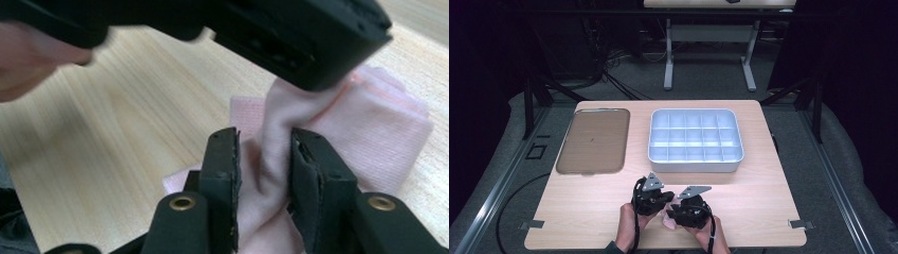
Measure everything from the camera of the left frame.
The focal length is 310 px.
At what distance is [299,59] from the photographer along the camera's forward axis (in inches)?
3.01

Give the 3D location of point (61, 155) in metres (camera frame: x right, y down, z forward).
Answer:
(-0.084, 0.015, 0.163)

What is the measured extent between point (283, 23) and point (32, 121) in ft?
0.546

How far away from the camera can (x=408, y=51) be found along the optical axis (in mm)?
136

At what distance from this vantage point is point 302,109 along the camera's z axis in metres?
0.087

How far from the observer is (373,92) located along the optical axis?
0.087 metres

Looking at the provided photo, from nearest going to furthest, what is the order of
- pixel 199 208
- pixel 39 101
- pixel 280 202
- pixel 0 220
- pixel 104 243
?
pixel 199 208 → pixel 280 202 → pixel 104 243 → pixel 39 101 → pixel 0 220

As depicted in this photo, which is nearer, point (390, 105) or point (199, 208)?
point (199, 208)

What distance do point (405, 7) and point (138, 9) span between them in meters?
0.141

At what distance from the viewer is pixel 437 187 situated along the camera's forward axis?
0.351 ft

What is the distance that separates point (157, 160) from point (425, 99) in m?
0.118

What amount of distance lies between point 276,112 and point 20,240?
7.08 inches

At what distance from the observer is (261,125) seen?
0.092 meters

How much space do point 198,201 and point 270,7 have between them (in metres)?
0.044

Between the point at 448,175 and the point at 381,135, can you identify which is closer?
the point at 381,135

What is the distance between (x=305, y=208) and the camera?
75 millimetres

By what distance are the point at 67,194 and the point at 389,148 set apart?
0.140 meters

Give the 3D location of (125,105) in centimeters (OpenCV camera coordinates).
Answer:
(-5.2, -1.1, 16.8)

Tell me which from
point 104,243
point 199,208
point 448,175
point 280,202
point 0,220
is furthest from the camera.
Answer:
point 0,220

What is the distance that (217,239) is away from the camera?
0.219 feet

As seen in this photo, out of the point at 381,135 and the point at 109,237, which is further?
the point at 109,237

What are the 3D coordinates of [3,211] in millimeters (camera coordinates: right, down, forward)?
(-164, 63, 236)

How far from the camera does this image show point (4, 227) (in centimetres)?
20.6
